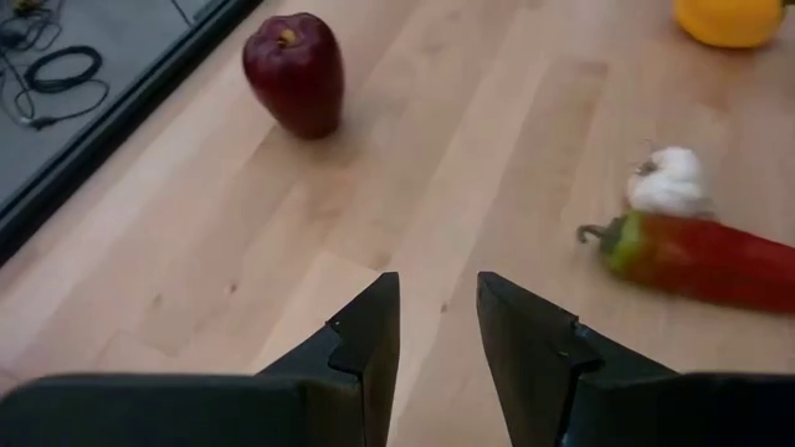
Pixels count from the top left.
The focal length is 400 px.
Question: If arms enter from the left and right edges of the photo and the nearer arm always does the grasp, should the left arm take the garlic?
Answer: no

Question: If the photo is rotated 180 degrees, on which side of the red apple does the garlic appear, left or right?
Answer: left

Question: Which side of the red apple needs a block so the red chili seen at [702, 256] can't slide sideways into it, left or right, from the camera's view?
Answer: right

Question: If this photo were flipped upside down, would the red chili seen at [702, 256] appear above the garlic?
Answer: yes

